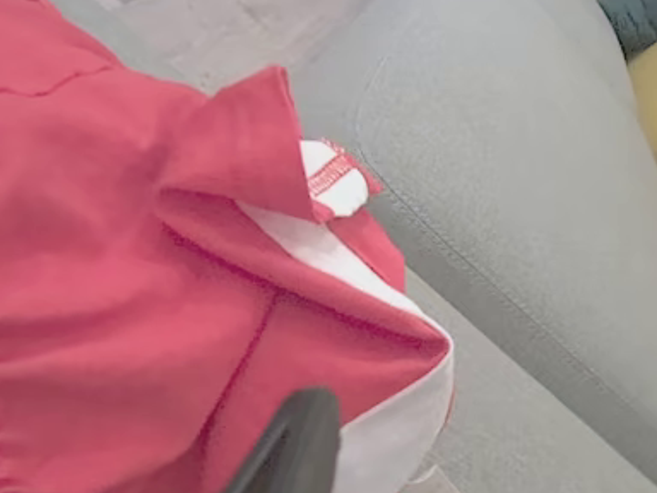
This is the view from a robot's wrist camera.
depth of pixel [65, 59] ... 0.24 m.
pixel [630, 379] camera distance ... 0.68 m.
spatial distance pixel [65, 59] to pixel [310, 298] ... 0.09 m.
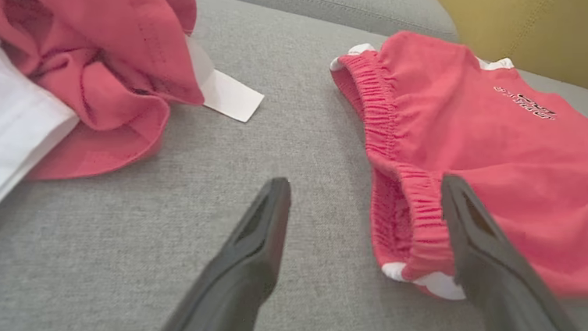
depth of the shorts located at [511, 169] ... 0.21 m.
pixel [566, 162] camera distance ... 0.25 m.
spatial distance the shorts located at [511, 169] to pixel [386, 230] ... 0.09 m.
